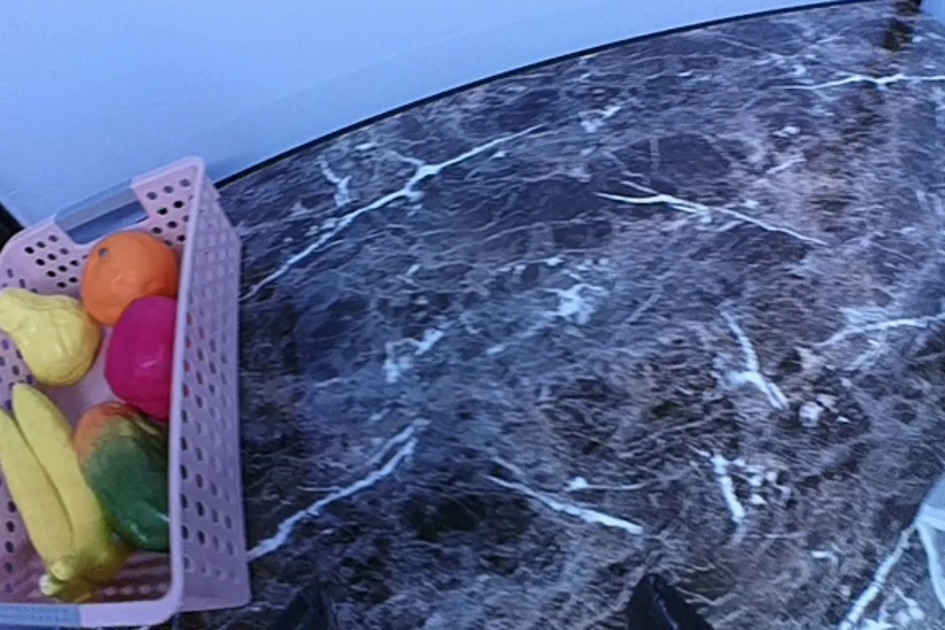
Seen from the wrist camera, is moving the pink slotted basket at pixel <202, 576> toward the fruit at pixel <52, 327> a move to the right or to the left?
Left.
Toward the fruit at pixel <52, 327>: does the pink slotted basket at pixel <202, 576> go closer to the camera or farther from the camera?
Farther.
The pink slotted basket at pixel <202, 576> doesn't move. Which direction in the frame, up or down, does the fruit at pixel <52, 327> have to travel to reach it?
Down.
